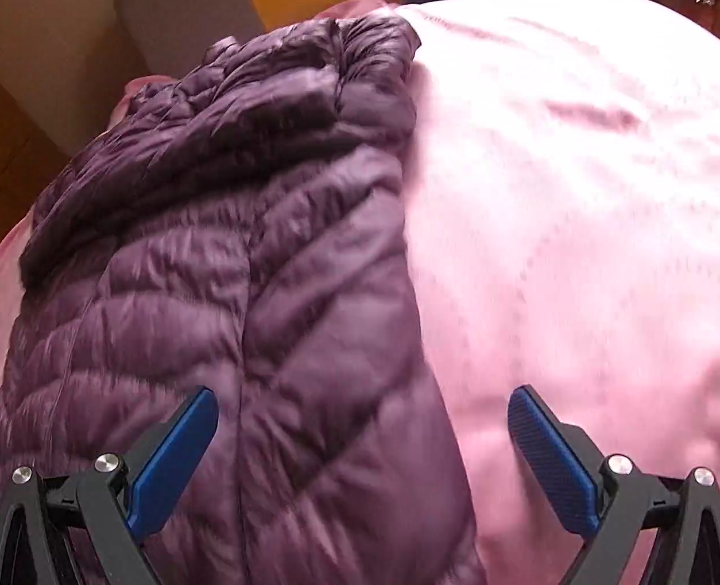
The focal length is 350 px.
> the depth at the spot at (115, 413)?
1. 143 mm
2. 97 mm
1
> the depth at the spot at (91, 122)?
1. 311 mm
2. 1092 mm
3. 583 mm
2
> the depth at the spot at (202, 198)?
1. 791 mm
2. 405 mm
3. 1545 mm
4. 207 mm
4
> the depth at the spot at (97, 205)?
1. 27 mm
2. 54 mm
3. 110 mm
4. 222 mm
4
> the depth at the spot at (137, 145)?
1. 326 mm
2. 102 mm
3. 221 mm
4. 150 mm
3
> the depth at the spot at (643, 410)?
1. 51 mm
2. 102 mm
2
